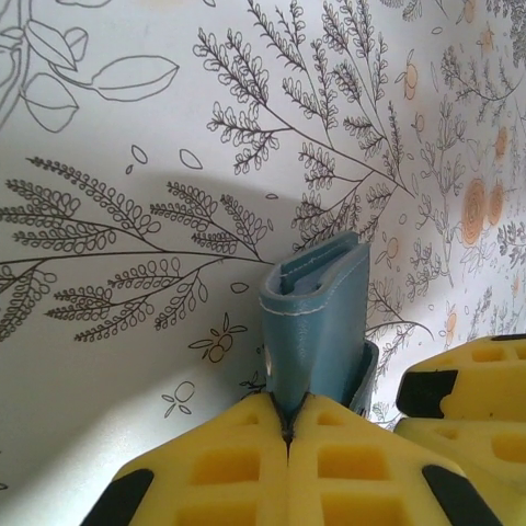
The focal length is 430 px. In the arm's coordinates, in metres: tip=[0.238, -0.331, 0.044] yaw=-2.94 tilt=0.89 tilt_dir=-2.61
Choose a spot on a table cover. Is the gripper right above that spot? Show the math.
Table cover: pixel (89, 132)
Going straight down, the gripper lands at: (201, 380)
Offset right in the image ≈ -0.024 m
Offset up in the image ≈ 0.061 m
Image right, in the arm's axes = (cos(yaw), sin(yaw)) = (cos(-2.94), sin(-2.94)) = (-0.980, -0.200)
Image up, in the arm's axes = (-sin(yaw), cos(yaw)) = (0.200, -0.980)
Move = offset right * image right + offset up * image up = -0.024 * (-0.980, -0.200) + 0.061 * (0.200, -0.980) = (0.036, -0.055) m
Goal = tip + move = (0.238, -0.331) + (0.036, -0.055) = (0.274, -0.386) m
Distance to move = sqrt(0.036^2 + (-0.055)^2) = 0.066 m
Lined up (within 0.02 m)? 0.066 >= 0.02, so no
